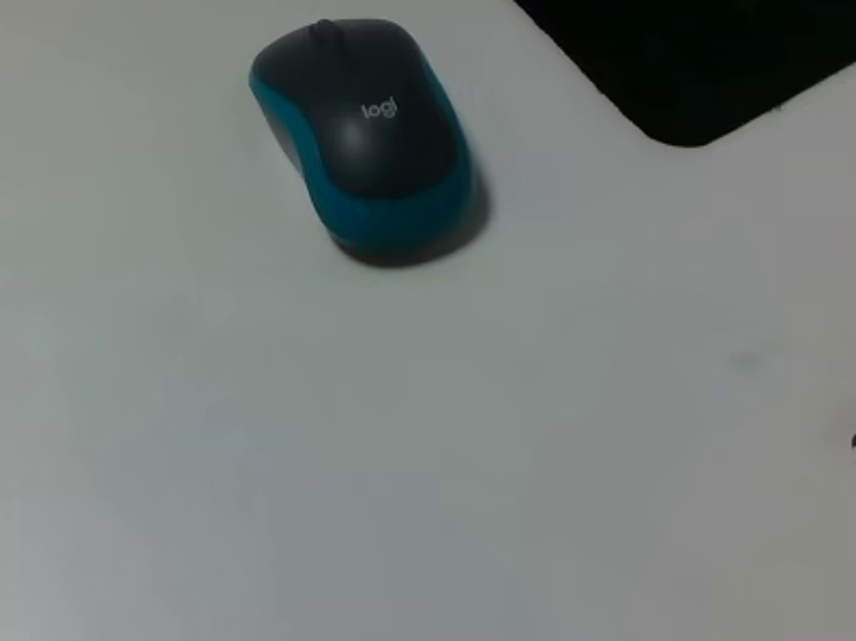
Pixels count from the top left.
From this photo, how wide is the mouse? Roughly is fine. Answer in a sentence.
That'd be about 53 mm.
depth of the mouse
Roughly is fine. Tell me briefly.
413 mm, roughly.
